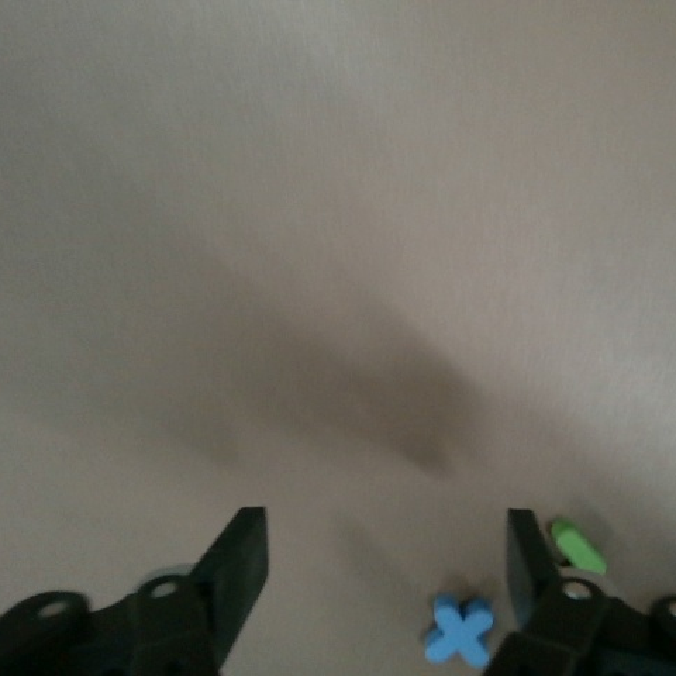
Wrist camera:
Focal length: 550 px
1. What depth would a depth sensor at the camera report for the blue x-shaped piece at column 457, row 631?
Depth: 20.3cm.
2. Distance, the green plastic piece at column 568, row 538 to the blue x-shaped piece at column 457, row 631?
Approximately 5.5cm.
